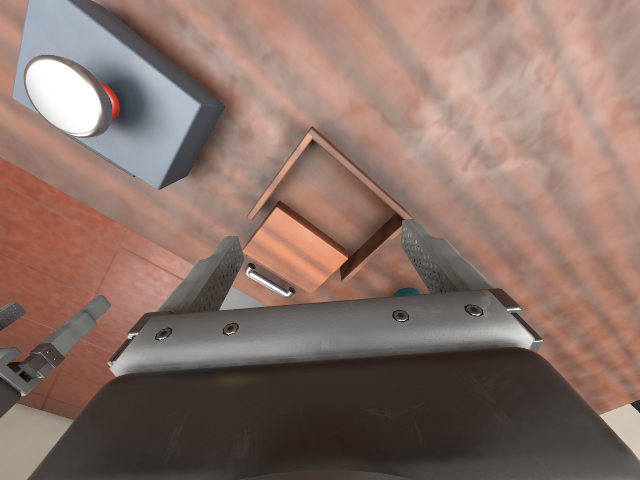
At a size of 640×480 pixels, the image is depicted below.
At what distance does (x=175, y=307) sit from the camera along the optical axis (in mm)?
100

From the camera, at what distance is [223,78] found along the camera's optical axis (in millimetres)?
247

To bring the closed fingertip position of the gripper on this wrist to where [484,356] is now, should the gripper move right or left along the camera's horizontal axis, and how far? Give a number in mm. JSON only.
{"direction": "right", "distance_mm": 38}

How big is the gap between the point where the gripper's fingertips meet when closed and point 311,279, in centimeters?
18.0

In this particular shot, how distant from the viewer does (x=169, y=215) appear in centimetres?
32.0

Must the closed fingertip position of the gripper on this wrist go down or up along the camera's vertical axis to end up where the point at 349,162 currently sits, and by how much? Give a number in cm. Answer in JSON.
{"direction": "up", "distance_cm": 8.3}

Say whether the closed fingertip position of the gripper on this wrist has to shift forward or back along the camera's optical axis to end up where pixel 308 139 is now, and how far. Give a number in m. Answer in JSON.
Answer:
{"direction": "forward", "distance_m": 0.077}

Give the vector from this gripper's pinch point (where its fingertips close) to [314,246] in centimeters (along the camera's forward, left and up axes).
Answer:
(14.5, 0.7, -0.8)

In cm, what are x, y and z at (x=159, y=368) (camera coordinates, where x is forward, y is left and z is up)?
(6.3, 4.3, -3.4)

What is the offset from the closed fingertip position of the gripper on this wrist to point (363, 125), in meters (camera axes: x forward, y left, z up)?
(0.104, -0.049, 0.130)

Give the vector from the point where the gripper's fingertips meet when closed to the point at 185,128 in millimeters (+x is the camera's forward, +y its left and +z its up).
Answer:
(51, 123, 102)

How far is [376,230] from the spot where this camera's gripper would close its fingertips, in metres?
0.184

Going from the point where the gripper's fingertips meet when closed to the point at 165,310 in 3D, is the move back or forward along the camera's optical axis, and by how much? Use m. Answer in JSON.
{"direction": "back", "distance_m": 0.064}

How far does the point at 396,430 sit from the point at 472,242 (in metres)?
0.363

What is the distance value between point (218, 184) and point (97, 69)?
138 mm

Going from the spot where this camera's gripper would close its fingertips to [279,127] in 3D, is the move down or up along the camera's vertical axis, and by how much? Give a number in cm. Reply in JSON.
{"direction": "up", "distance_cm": 12.9}

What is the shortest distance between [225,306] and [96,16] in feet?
3.435

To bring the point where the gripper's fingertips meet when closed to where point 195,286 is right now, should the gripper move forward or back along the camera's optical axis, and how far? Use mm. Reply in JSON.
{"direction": "back", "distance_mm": 51}

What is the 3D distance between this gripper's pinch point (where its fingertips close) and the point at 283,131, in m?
0.170

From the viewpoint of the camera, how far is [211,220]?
1.061ft
